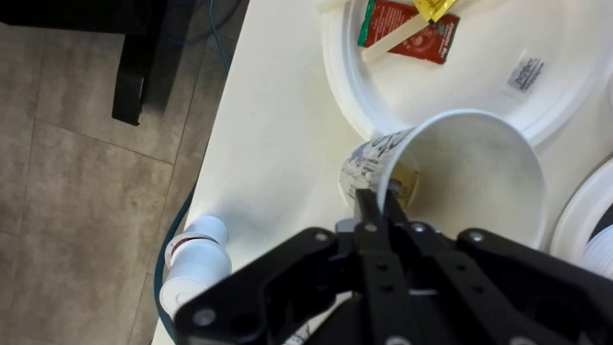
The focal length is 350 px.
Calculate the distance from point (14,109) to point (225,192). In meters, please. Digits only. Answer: 1.235
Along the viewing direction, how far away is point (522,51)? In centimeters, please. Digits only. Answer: 29.0
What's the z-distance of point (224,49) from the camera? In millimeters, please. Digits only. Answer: 1158
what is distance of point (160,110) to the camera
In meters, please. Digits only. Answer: 1.204
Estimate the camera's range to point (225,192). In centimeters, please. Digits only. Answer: 32.5
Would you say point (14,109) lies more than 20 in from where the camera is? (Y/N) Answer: Y
